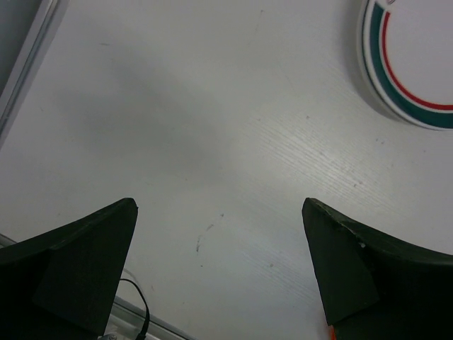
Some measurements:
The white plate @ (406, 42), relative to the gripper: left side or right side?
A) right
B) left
A)
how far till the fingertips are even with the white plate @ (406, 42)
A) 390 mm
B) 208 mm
B)
